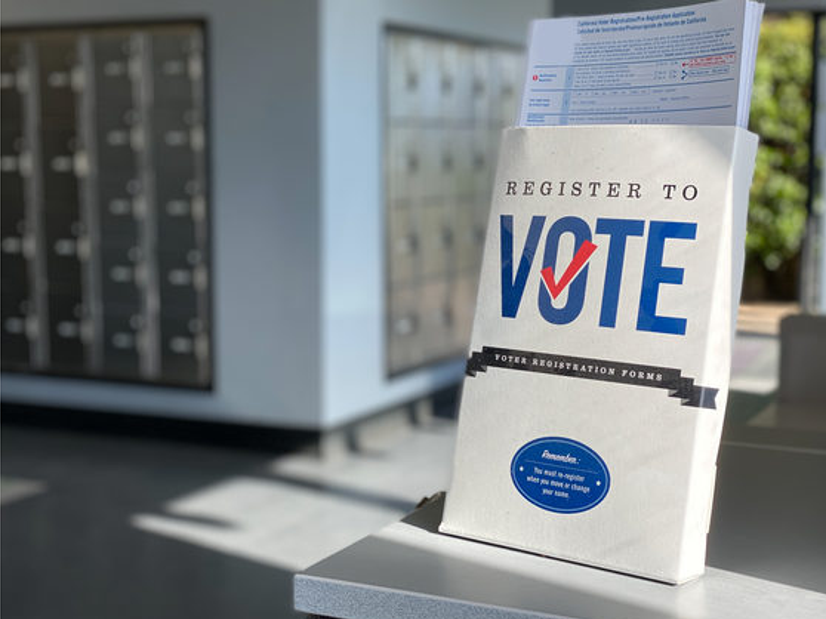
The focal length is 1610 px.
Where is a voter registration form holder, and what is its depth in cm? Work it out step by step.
Pixel: (604, 347)
Opposite edges: (573, 560), (635, 129)
Apparent span = sqrt((635 - 573)^2 + (560 - 129)^2) = 435 px
Physical span ≈ 26.5 cm
Depth = focal length * physical span / apparent span = 1610 * 26.5 / 435 = 98.1 cm
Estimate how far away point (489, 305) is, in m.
1.029
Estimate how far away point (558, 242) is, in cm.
100.4
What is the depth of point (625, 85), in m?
1.015
